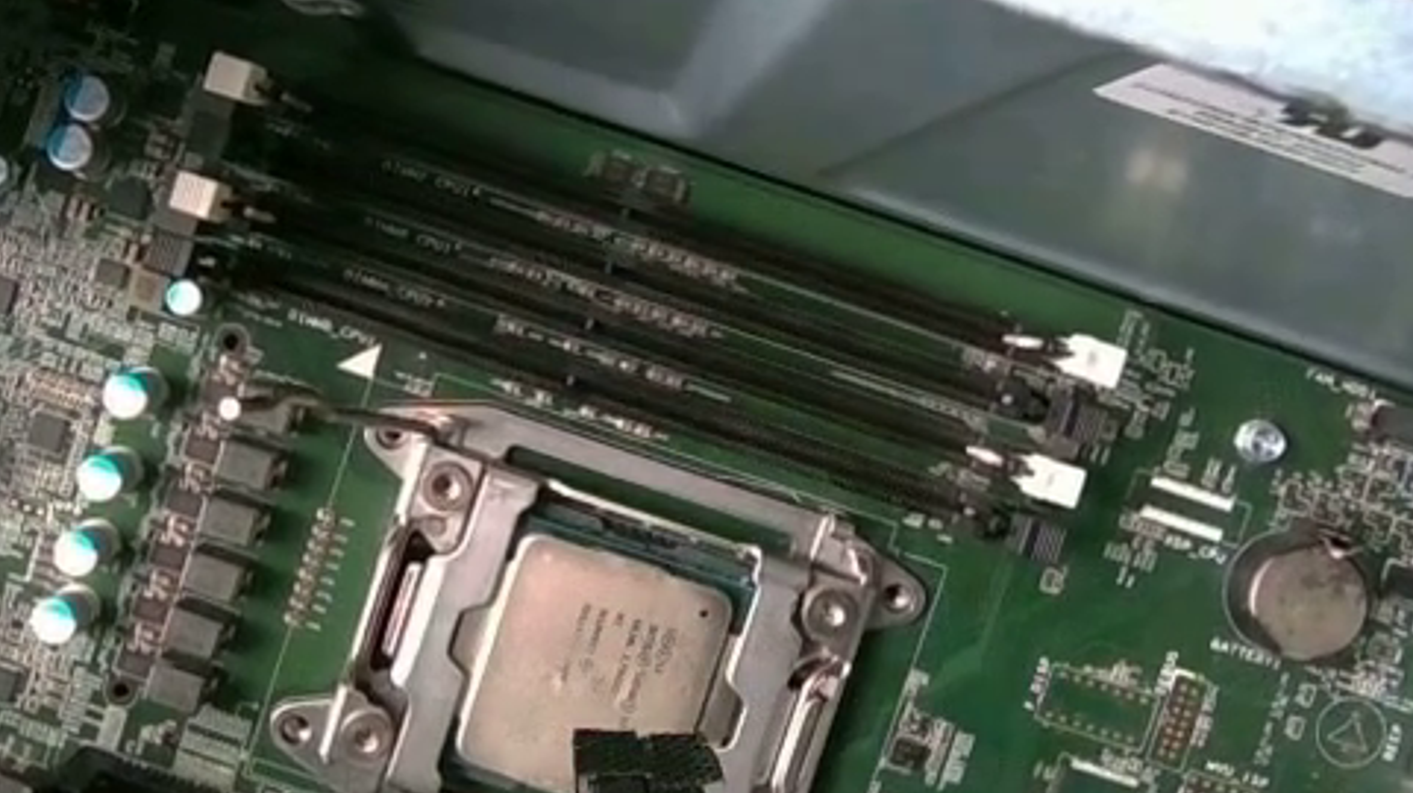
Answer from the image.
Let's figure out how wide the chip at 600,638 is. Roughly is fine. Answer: 4 cm
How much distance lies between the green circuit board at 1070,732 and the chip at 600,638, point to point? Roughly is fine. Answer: 9 cm
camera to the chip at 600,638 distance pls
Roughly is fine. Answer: 20 cm
